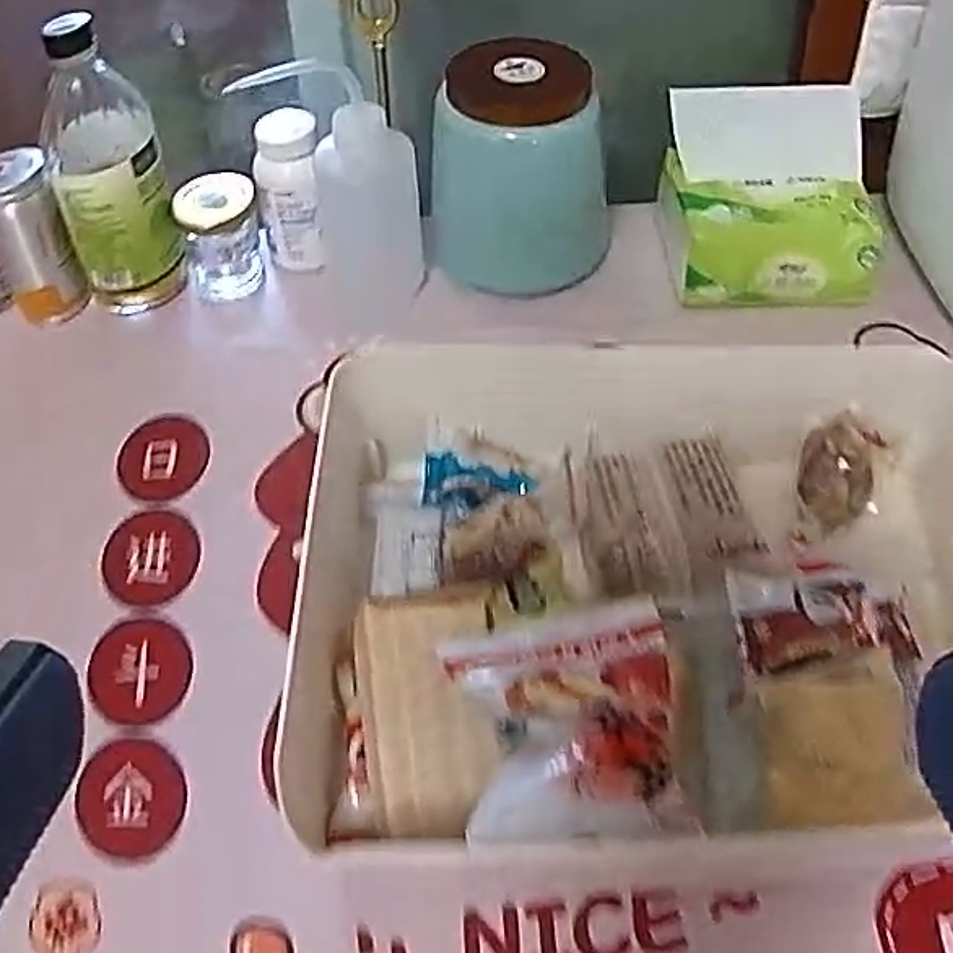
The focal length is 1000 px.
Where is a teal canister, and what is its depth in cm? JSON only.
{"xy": [516, 116], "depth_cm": 54.2}
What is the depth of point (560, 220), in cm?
58.9
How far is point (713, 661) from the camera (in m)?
0.410
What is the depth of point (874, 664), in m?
0.362
